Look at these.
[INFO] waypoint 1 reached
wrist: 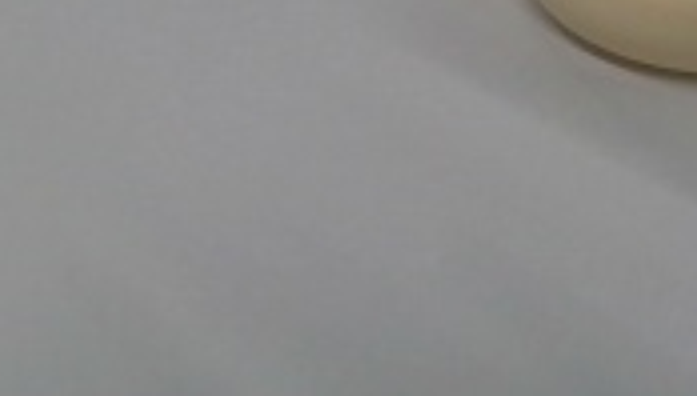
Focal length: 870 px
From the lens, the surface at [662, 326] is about 20.4 cm away.
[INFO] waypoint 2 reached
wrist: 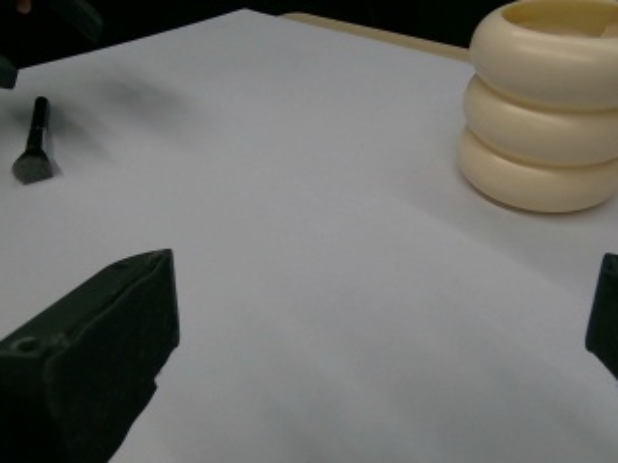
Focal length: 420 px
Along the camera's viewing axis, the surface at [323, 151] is 31.9 cm out.
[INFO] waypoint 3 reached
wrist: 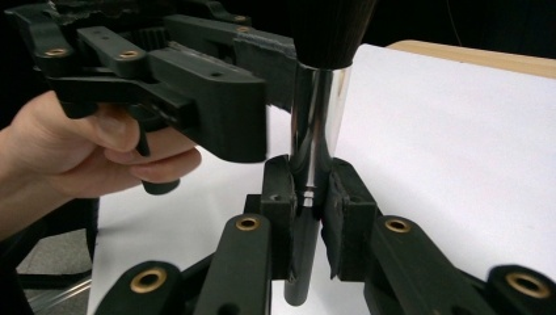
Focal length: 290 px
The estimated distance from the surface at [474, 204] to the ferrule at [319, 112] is 20.4 cm.
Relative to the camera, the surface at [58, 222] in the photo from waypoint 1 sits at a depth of 22.3 cm.
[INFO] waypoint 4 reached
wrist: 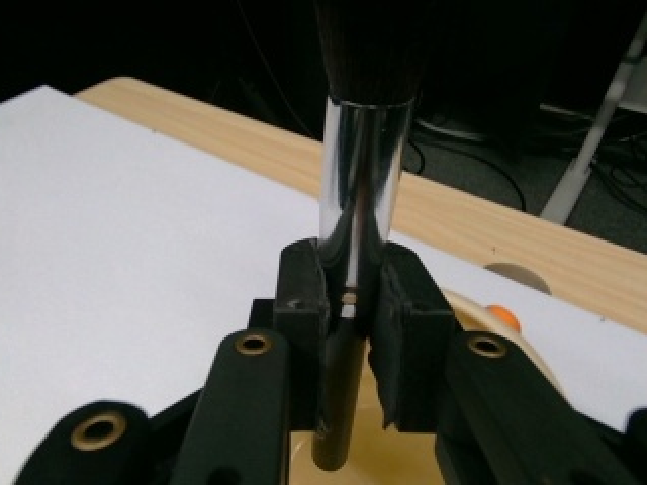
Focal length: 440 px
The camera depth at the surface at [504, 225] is 33.8 cm.
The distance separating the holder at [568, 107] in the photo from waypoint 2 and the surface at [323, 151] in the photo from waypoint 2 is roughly 16.9 cm.
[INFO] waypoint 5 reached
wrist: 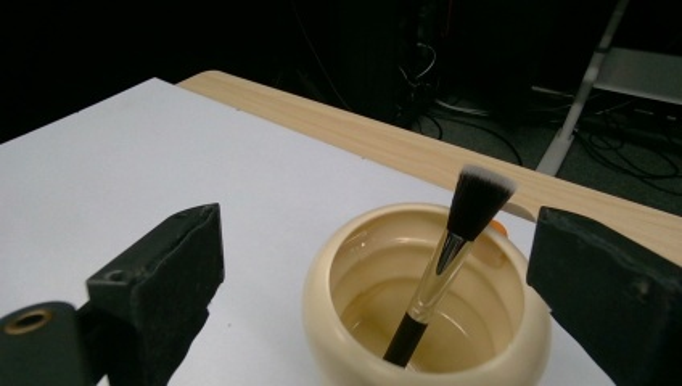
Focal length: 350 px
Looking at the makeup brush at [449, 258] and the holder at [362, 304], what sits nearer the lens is the makeup brush.
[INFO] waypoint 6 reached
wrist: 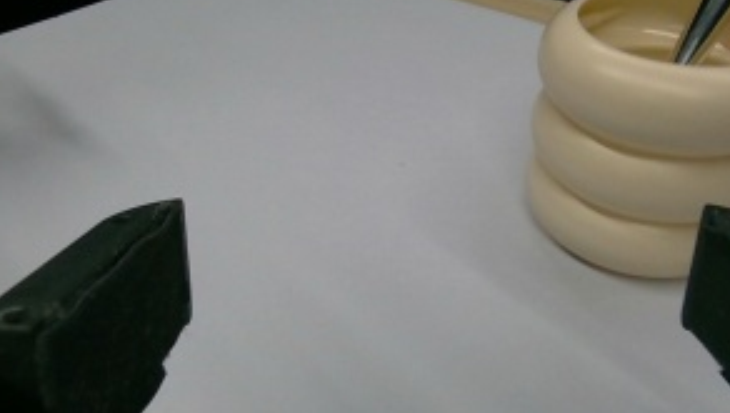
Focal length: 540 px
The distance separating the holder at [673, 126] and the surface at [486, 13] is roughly 29.6 cm.
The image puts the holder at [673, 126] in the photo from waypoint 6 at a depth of 18.0 cm.
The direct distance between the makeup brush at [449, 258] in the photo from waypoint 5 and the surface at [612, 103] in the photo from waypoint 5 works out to 179.9 cm.
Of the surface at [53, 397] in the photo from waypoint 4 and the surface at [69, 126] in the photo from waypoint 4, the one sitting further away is the surface at [69, 126] in the photo from waypoint 4.
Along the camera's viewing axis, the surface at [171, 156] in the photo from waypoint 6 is 33.8 cm out.
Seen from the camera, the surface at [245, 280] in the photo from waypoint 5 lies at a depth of 26.4 cm.
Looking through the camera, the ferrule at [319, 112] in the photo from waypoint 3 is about 6.9 cm away.
